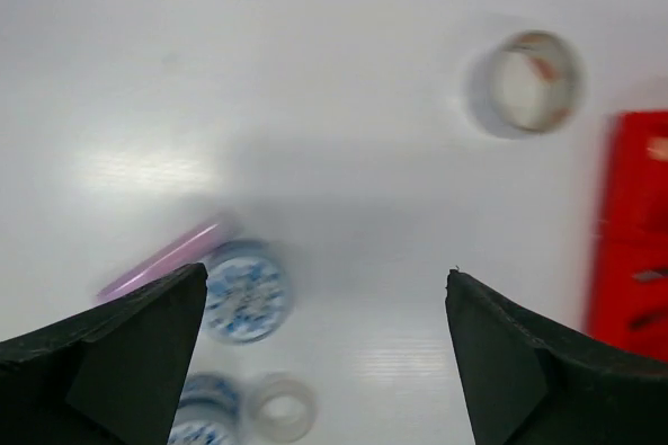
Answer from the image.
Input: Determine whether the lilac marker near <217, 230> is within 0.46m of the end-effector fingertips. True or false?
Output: true
